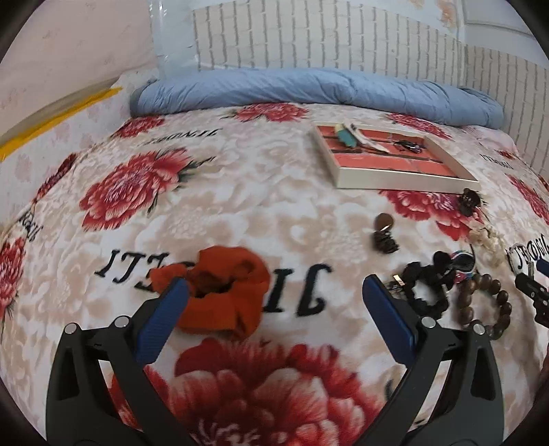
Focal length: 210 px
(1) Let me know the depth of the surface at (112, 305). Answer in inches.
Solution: Approximately 6 in.
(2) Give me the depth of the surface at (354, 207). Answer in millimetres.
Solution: The depth is 274 mm.
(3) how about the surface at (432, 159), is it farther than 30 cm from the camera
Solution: yes
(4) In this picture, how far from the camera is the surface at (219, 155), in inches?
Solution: That's 16 in.
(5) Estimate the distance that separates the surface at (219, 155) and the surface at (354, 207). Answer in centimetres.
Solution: Best guess: 28 cm.
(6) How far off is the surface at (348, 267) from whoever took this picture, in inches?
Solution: That's 8 in.
